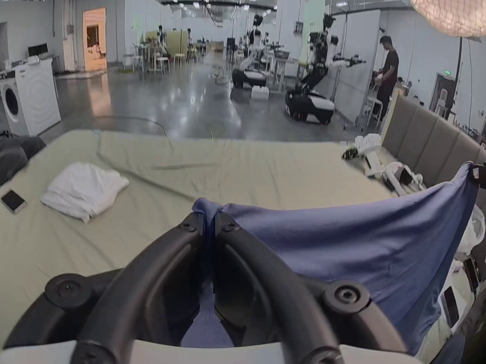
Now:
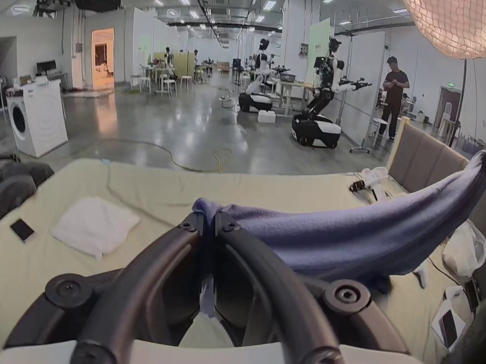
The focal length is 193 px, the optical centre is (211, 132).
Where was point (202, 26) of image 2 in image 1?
[195, 4]
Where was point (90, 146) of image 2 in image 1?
[83, 123]
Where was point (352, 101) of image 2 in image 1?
[346, 79]
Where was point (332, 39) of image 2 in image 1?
[326, 15]
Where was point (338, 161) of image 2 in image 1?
[332, 136]
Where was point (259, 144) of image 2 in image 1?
[253, 119]
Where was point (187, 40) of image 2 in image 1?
[181, 19]
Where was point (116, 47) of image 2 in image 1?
[108, 27]
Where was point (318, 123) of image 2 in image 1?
[312, 99]
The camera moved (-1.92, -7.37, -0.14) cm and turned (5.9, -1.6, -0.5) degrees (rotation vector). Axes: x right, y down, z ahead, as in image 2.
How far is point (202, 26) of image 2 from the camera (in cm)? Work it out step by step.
Same point in image 1: (195, 4)
Lens distortion: too large to triangulate
Depth by eye ≈ 631.9 cm
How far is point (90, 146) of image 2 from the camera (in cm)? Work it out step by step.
Same point in image 1: (83, 123)
Lens distortion: too large to triangulate
Depth by eye ≈ 209.1 cm
